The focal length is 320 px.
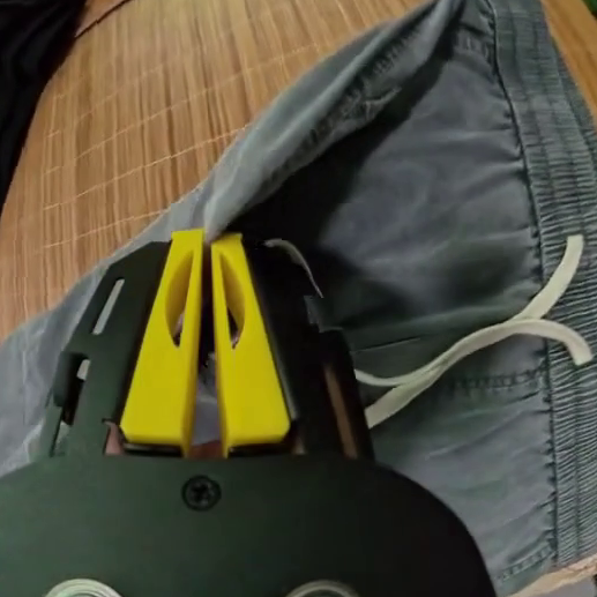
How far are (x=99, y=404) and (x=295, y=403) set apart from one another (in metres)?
0.04

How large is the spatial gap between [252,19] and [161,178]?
0.558 ft

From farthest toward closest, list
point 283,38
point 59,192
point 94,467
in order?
point 59,192
point 283,38
point 94,467

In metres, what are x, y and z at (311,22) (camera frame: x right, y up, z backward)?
(0.026, 0.217, -0.201)

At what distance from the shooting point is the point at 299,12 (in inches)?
7.95

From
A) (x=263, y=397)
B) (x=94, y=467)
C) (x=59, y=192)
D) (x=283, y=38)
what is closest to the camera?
(x=94, y=467)

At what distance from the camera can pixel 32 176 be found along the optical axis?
0.994 feet

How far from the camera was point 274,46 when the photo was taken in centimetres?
21.0

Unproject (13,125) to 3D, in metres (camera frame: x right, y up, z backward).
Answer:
(-0.409, 0.250, -0.291)

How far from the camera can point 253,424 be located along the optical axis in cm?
6.6

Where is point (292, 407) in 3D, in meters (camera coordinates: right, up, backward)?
(0.000, -0.024, -0.071)

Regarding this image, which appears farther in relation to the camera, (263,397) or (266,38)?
(266,38)

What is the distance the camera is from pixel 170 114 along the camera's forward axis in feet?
0.78

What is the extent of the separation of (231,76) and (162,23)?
0.14 metres

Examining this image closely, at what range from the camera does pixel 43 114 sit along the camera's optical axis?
0.968 ft

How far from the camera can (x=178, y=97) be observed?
0.23 metres

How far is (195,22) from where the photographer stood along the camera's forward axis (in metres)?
0.23

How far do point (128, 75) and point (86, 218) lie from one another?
0.546 ft

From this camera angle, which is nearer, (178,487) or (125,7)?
(178,487)

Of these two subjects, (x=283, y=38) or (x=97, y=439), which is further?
(x=283, y=38)

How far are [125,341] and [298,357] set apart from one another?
0.142 ft

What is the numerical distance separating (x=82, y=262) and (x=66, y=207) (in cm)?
7.6

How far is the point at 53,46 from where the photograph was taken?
26.9 cm
